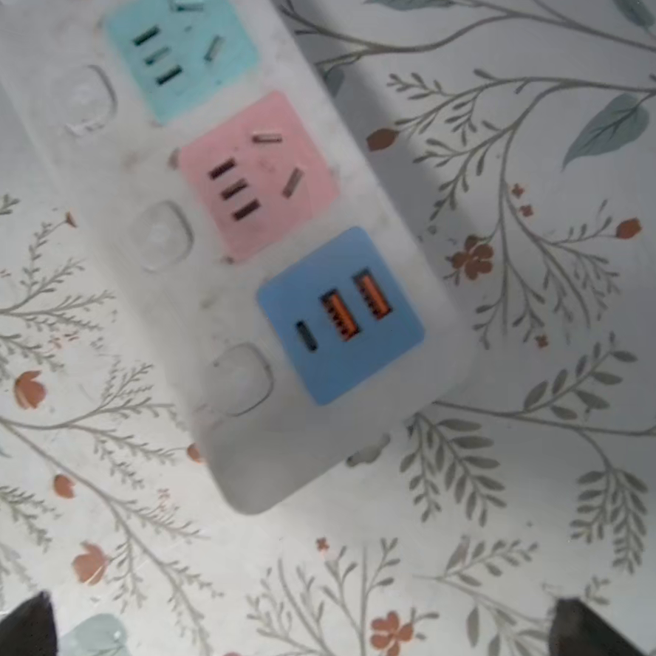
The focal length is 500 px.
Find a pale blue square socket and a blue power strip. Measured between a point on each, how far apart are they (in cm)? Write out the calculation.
Pale blue square socket: pixel (184, 44), depth ≈ 13.8 cm
Blue power strip: pixel (337, 306), depth ≈ 13.2 cm
Difference across the image ≈ 8.0 cm
Depth difference = 13.8 - 13.2 = 0.6 cm
Total distance = sqrt(difference across the image^2 + depth difference^2) = sqrt(8.0^2 + 0.6^2) = 8.0 cm
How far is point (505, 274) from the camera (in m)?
0.161
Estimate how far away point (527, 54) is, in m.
0.166
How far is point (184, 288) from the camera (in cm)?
13.3
